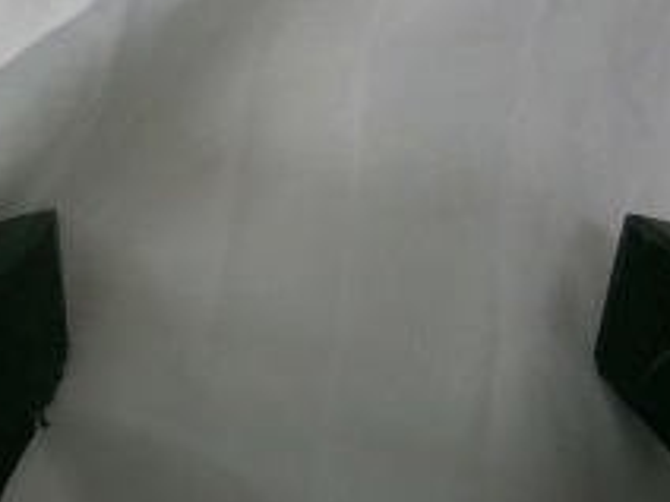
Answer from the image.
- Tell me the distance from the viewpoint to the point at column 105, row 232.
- It's about 108 millimeters away.
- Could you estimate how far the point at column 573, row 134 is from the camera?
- Estimated at 140 millimeters.
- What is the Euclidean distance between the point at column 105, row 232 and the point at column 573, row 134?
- Around 92 millimeters, point to point.
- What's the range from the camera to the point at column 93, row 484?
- It's roughly 90 millimeters from the lens.
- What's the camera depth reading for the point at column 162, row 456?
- About 93 millimeters.
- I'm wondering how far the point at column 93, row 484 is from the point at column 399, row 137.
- I'd say 81 millimeters.
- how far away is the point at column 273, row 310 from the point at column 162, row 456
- Estimated: 25 millimeters.
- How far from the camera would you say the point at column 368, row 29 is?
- Its depth is about 145 millimeters.
